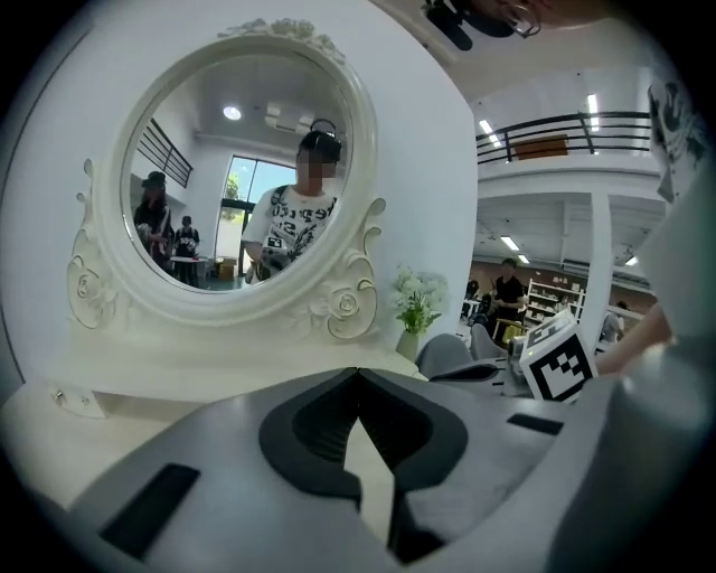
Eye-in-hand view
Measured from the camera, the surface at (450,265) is 0.603 meters away.
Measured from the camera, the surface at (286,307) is 0.284 meters away.
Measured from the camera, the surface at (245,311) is 0.245 meters away.
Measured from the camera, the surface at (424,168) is 0.435 meters away.
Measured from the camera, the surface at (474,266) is 4.394 meters away.
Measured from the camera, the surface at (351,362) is 0.305 meters away.
